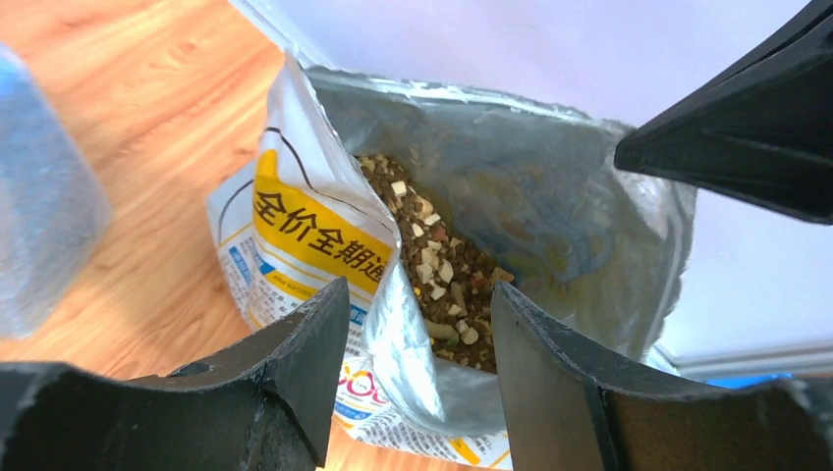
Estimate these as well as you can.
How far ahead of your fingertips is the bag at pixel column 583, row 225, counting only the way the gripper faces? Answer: roughly 8.0 centimetres
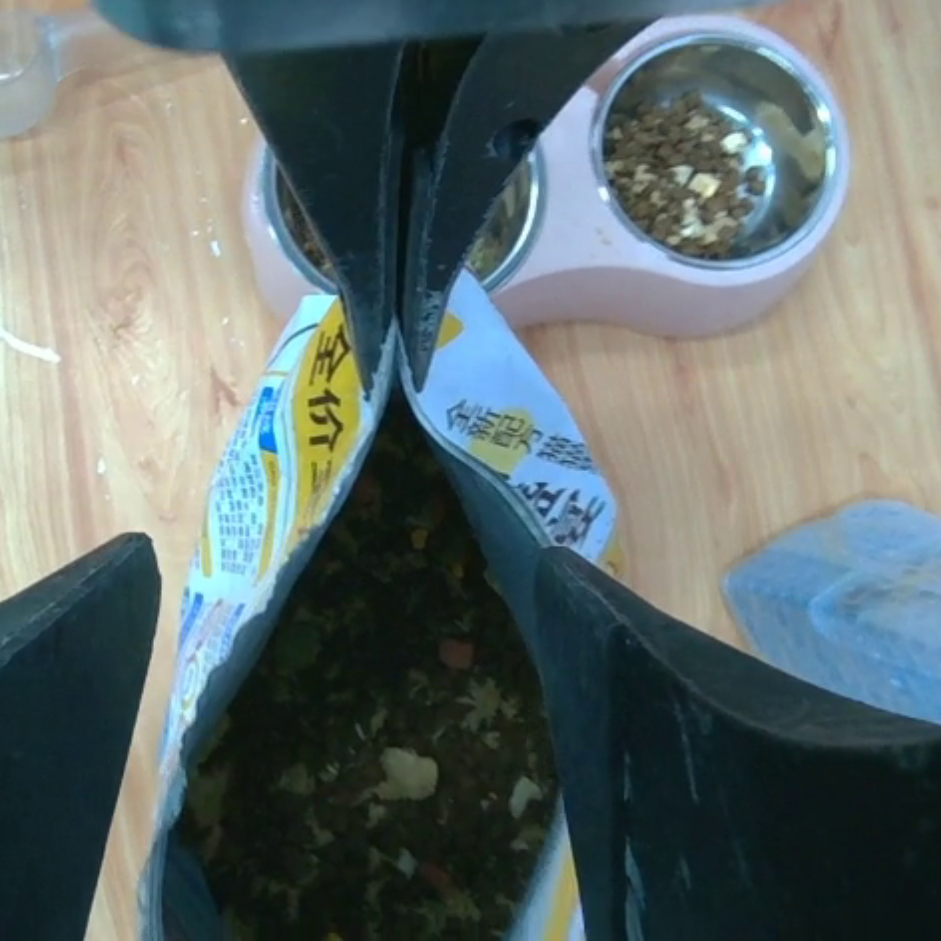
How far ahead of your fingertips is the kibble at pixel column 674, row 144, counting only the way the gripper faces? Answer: roughly 32.3 centimetres
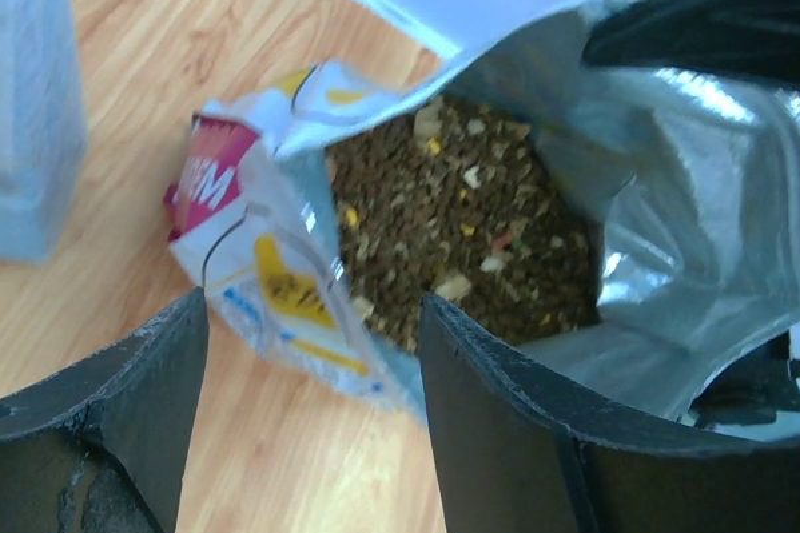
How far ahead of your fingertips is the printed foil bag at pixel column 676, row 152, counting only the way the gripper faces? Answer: roughly 9.8 centimetres
